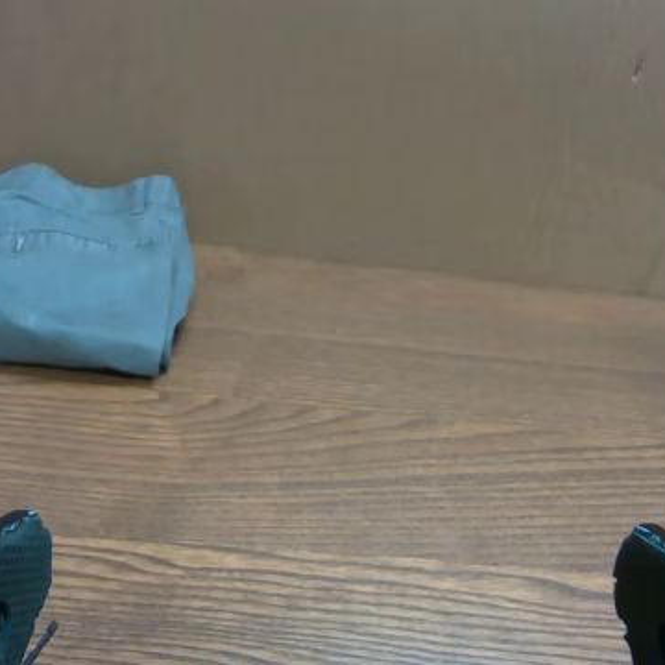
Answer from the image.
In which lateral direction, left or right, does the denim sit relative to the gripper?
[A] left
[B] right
[A]
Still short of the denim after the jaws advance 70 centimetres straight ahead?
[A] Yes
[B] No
[B]
